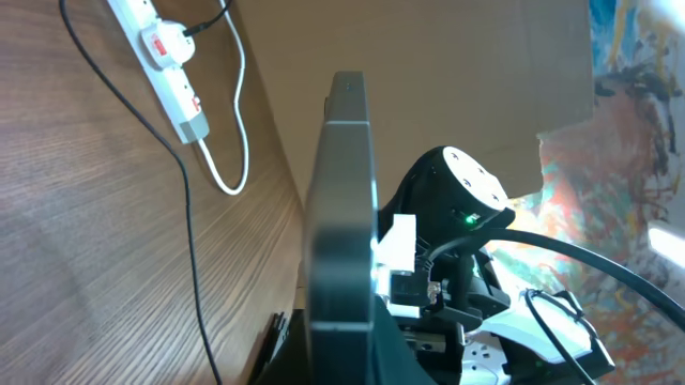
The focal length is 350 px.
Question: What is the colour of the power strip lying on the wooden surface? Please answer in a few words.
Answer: Mainly white

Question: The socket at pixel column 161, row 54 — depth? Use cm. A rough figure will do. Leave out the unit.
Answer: 40

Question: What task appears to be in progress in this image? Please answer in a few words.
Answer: Possibly handling a plug at a power strip

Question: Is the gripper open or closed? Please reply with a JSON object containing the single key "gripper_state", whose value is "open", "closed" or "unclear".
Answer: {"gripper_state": "unclear"}

